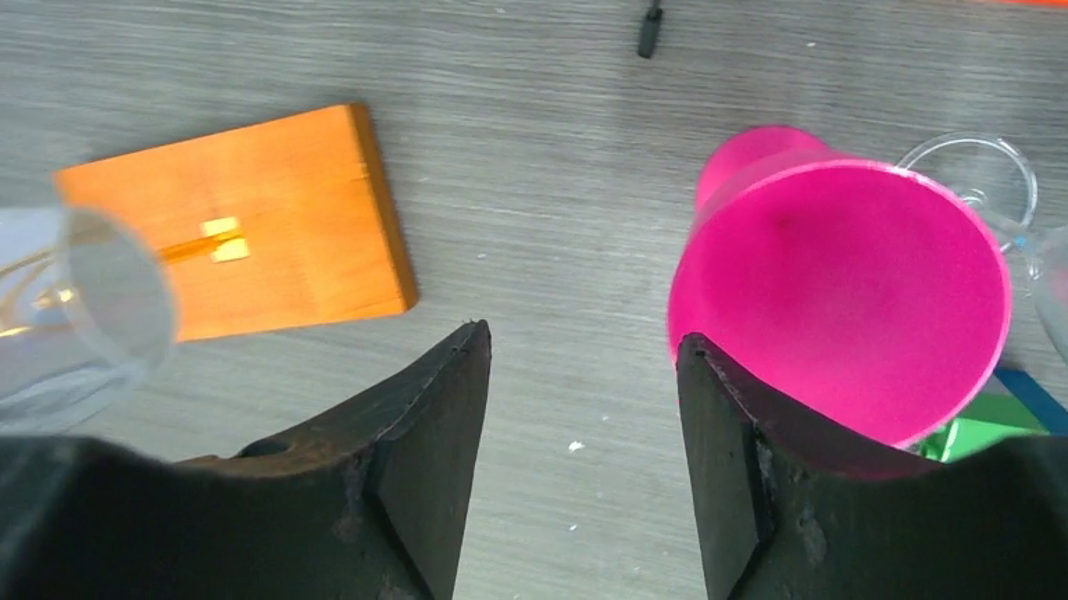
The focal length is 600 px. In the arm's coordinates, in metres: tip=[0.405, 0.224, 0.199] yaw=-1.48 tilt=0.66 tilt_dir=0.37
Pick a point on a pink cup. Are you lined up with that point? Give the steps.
Pink cup: pixel (840, 284)
Spot straight below the gripper: (657, 217)
Offset right in the image ≈ 0.073 m
Offset up in the image ≈ -0.001 m
Image right, in the arm's axes = (cos(yaw), sin(yaw)) = (cos(-1.48), sin(-1.48)) = (0.091, -0.996)
Image up, in the arm's axes = (-sin(yaw), cos(yaw)) = (0.996, 0.091)
Move = offset right · image right + offset up · image up = 0.073 · (0.091, -0.996) + (-0.001) · (0.996, 0.091) = (0.006, -0.073) m
Target = tip + move = (0.405, 0.224) + (0.006, -0.073) = (0.411, 0.151) m
Distance to move = √(0.006² + (-0.073)²) = 0.073 m
Lined up (within 0.02 m)? 0.073 ≥ 0.02, so no
